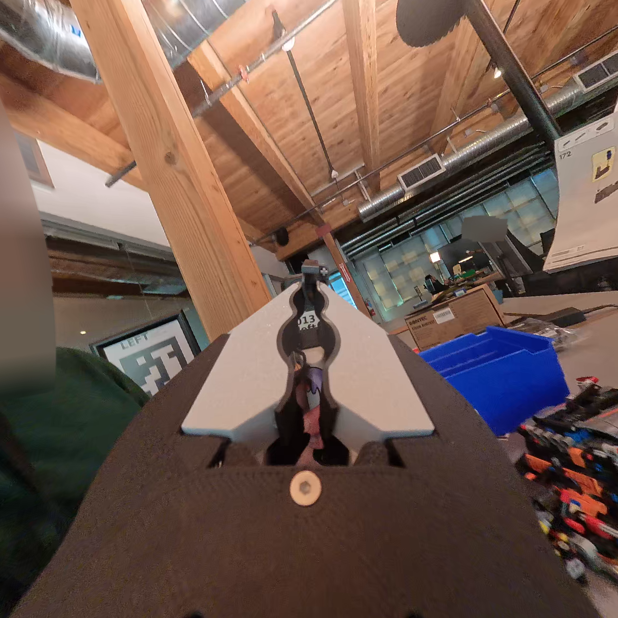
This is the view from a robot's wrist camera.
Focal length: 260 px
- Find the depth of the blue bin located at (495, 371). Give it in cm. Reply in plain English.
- The estimated depth of the blue bin located at (495, 371) from the camera is 34.9 cm.
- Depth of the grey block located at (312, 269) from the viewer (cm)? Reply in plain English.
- The distance between the lens and the grey block located at (312, 269) is 12.9 cm.
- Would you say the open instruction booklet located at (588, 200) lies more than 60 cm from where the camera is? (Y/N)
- N
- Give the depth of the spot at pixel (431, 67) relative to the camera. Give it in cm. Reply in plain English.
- In this image, the depth of the spot at pixel (431, 67) is roughly 323.0 cm.
